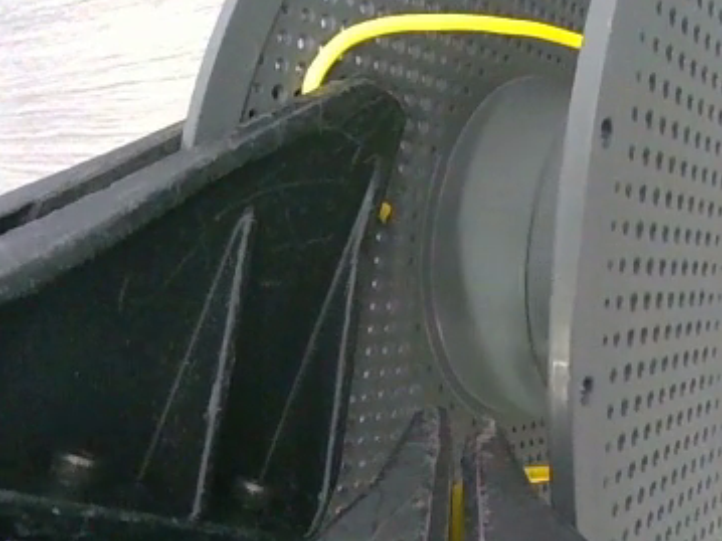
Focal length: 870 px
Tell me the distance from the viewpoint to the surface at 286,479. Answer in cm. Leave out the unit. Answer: 14.4
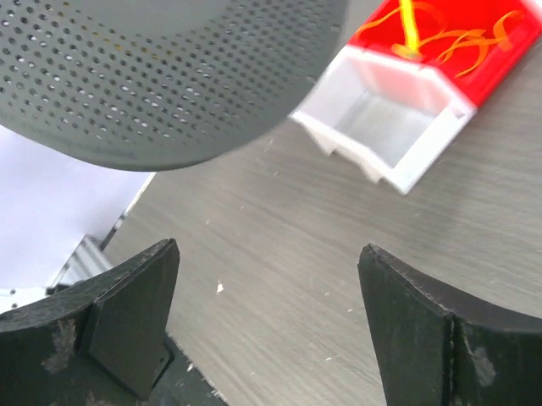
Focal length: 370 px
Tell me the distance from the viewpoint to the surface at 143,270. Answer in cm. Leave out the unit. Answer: 11.4
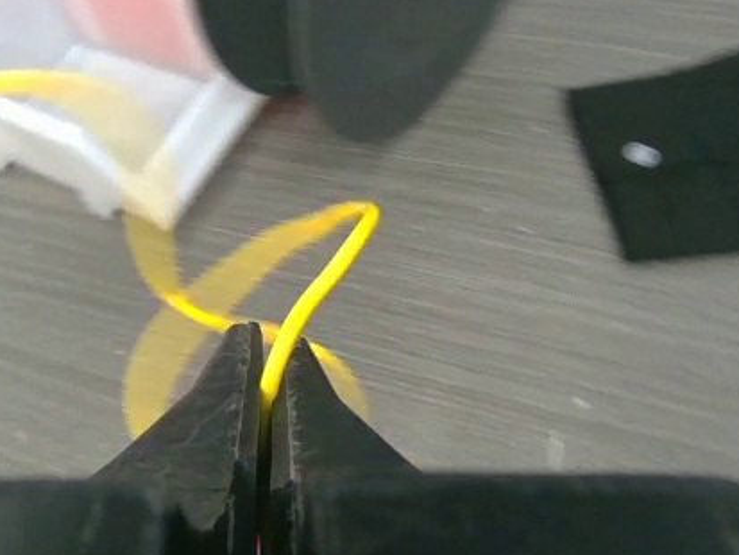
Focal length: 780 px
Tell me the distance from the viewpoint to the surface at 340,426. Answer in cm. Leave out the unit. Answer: 9.7
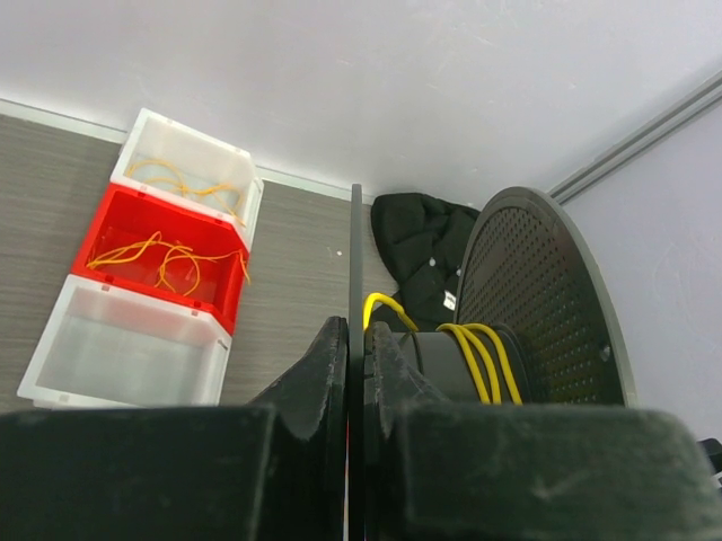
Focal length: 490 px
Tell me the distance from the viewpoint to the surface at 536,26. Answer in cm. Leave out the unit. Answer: 60.8
